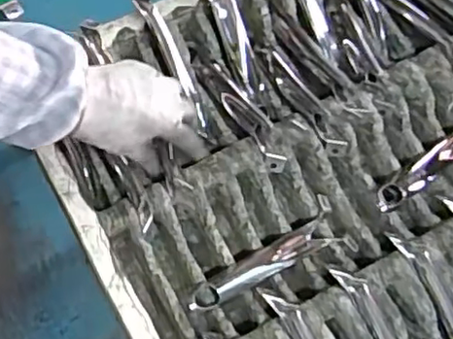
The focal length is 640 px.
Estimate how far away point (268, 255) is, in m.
0.617
